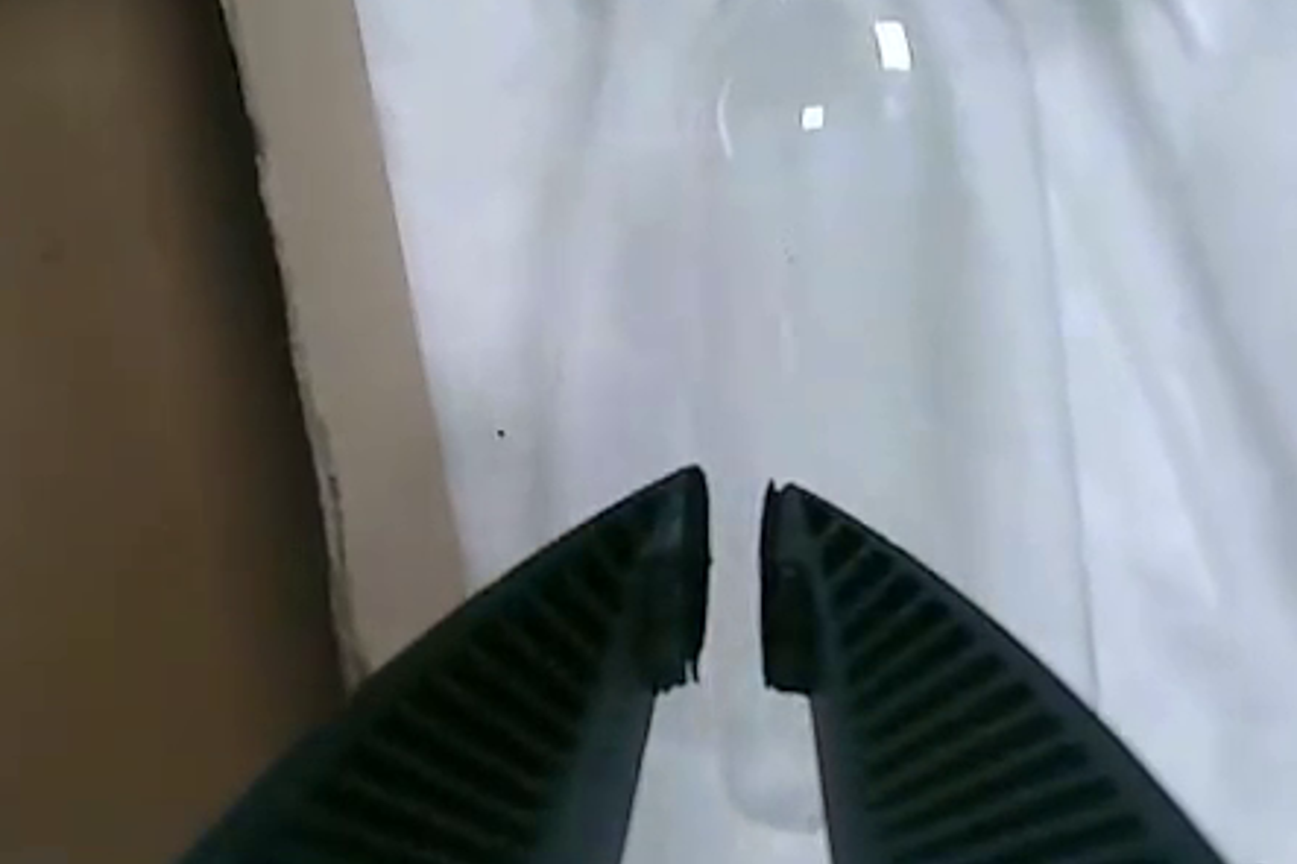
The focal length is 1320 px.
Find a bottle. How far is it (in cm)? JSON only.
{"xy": [876, 317], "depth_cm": 17.9}
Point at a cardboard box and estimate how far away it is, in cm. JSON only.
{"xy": [89, 566], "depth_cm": 18.0}
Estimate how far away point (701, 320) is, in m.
0.181
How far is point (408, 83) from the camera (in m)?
0.184
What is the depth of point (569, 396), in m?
0.181
